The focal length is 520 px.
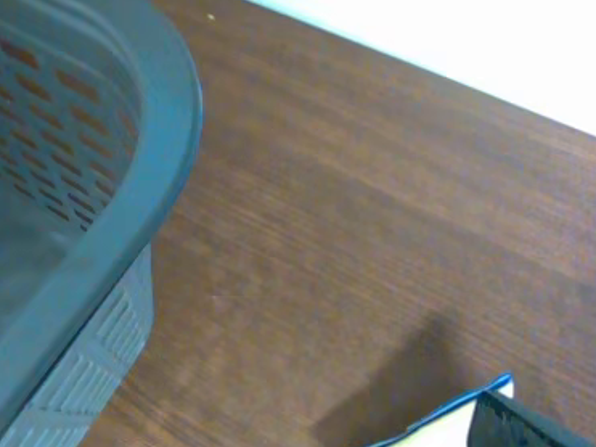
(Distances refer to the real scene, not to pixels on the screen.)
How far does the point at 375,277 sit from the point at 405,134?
0.497 feet

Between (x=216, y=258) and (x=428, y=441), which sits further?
(x=216, y=258)

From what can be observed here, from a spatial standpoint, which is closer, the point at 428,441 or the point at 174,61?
the point at 174,61

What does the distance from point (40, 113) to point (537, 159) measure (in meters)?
0.444

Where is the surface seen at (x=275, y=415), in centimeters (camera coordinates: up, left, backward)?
(-14.8, 1.8, -40.0)

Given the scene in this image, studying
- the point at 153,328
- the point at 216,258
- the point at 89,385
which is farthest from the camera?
the point at 216,258

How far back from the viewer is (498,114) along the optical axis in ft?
1.785

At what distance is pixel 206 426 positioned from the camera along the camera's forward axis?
1.280ft

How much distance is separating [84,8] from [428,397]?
366 millimetres

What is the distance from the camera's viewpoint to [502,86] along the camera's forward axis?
0.546 metres

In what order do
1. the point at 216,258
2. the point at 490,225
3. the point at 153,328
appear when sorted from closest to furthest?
1. the point at 153,328
2. the point at 216,258
3. the point at 490,225

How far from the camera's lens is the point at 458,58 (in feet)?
1.777

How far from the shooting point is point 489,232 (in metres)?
0.488

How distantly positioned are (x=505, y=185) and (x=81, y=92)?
1.325ft

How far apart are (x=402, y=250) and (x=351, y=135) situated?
4.84 inches

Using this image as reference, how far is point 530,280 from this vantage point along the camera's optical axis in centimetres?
47.3

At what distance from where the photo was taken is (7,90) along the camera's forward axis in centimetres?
26.3

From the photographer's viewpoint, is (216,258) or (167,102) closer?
(167,102)

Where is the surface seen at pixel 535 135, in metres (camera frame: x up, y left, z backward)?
(0.083, -0.223, -0.538)

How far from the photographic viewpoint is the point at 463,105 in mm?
545

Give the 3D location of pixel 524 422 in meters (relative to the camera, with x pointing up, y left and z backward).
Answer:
(-0.032, -0.036, -0.088)

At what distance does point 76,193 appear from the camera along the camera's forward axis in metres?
0.333

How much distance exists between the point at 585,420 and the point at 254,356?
10.09 inches
